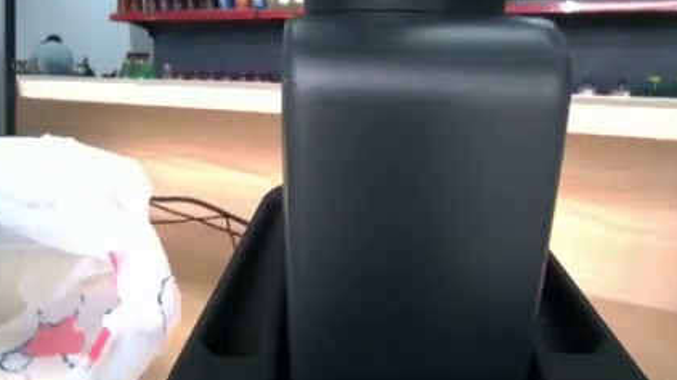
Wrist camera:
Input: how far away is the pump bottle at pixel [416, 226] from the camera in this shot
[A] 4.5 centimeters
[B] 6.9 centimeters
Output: [B] 6.9 centimeters
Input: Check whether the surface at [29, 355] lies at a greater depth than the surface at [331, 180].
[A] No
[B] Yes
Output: [B] Yes
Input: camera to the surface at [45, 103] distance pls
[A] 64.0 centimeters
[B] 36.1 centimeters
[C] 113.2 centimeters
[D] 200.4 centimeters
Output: [A] 64.0 centimeters
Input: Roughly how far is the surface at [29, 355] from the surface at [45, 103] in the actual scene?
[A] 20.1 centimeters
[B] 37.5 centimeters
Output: [B] 37.5 centimeters
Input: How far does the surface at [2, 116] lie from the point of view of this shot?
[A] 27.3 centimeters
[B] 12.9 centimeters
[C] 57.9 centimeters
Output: [C] 57.9 centimeters
